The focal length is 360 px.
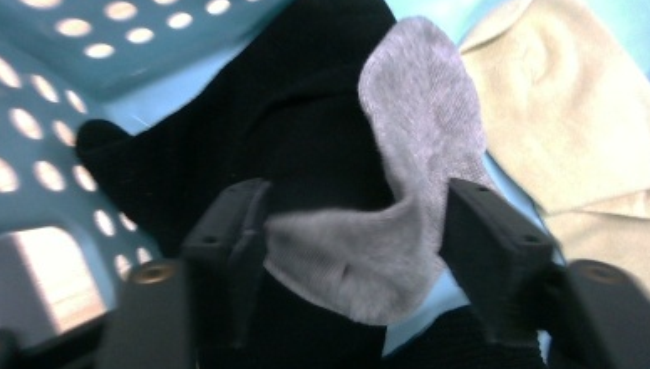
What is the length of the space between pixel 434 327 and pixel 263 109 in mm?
114

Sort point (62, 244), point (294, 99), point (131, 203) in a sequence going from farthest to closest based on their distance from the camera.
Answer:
point (294, 99) → point (131, 203) → point (62, 244)

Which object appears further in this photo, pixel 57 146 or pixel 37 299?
pixel 57 146

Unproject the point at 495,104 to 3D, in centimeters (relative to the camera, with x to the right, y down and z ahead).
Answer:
(7.7, -3.6, 16.5)

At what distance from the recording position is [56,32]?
110 mm

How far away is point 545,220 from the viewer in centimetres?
16.8

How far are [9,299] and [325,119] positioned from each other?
0.103m

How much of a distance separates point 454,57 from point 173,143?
104mm

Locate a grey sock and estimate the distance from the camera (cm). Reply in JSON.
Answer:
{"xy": [392, 233], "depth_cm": 8.6}

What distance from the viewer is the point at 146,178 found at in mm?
114

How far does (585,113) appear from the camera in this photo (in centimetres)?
16.6

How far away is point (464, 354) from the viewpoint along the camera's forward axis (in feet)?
0.489

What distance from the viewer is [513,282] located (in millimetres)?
71

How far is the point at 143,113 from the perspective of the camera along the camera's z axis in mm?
147

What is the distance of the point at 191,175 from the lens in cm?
12.3

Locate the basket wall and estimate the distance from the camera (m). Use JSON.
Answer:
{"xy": [39, 108], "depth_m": 0.102}

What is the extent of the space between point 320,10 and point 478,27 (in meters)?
0.073

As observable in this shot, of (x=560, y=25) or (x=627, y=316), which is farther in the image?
(x=560, y=25)

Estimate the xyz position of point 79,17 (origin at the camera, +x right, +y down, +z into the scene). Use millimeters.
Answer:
(-75, -51, 109)
